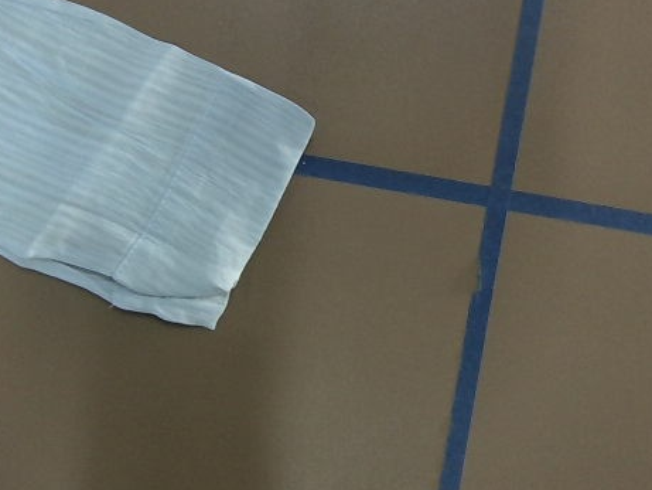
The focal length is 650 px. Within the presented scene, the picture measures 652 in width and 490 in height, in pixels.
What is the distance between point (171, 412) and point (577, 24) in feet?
0.871

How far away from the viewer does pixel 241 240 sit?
1.002 feet

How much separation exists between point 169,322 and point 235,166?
0.263ft

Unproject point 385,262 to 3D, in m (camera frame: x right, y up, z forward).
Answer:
(0.028, -0.008, 0.310)

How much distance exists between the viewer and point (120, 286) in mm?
307

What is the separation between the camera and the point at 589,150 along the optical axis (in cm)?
30.7

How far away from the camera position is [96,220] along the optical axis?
11.99 inches

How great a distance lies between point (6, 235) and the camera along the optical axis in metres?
0.305

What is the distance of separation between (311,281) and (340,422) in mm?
68

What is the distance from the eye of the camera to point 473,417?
12.32 inches

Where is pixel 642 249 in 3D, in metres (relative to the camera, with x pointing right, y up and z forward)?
(0.150, -0.002, 0.309)

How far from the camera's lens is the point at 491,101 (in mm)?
306

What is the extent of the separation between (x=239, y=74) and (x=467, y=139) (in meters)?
0.112

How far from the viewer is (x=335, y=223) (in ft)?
1.015

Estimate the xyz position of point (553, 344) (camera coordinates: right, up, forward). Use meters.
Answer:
(0.108, -0.047, 0.311)

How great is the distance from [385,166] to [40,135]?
16.2 cm

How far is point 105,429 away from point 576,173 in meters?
0.253

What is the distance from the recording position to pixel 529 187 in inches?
12.13
